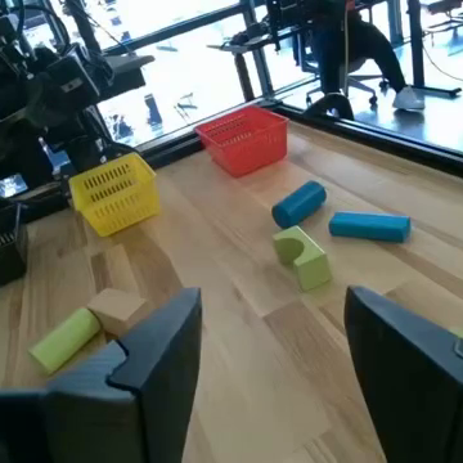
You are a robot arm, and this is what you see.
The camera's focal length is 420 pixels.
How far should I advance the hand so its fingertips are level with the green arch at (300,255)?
roughly 26.7cm
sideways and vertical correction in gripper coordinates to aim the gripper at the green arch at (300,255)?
right: 4.6cm; down: 10.4cm
